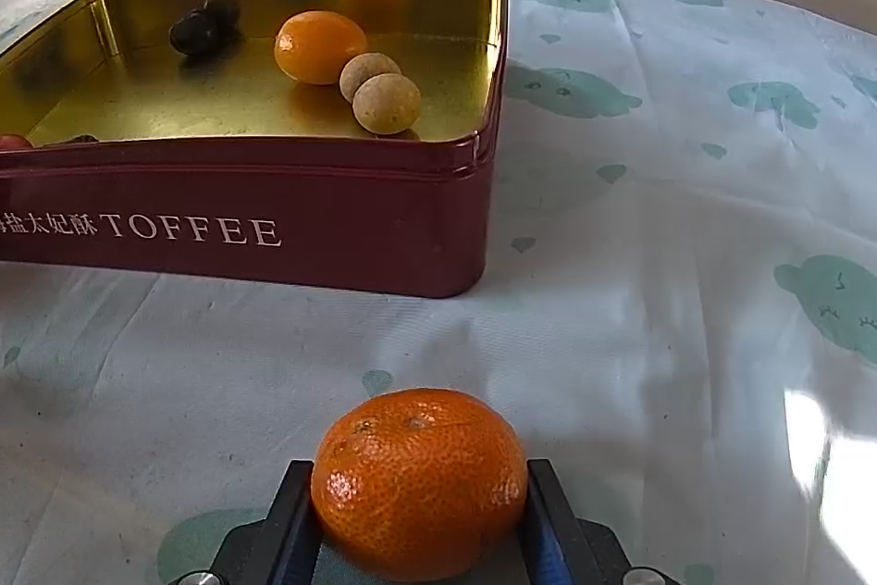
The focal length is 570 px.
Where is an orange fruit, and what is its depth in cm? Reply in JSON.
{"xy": [418, 474], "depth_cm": 9.6}
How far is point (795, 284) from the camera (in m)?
0.163
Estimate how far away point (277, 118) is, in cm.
22.4
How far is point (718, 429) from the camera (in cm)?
13.3
